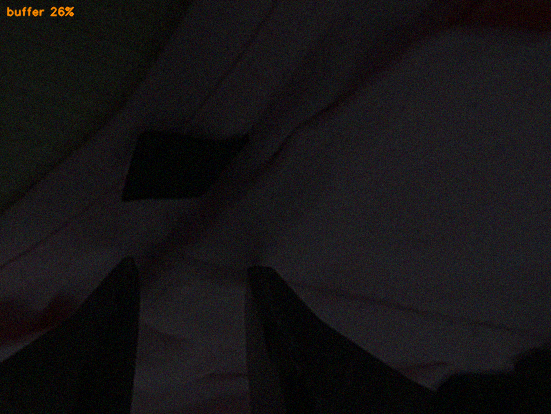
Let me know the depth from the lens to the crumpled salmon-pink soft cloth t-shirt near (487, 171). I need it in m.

0.145 meters

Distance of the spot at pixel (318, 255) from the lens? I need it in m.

0.158 meters

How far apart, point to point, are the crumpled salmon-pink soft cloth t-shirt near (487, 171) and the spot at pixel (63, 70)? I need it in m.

0.088 meters

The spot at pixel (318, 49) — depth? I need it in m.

0.111 meters

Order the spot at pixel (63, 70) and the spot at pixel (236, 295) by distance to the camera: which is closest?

the spot at pixel (63, 70)

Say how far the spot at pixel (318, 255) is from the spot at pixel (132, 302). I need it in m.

0.049 meters

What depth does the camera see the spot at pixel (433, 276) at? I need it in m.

0.179 meters

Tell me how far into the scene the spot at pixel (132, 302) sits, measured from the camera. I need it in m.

0.125 meters

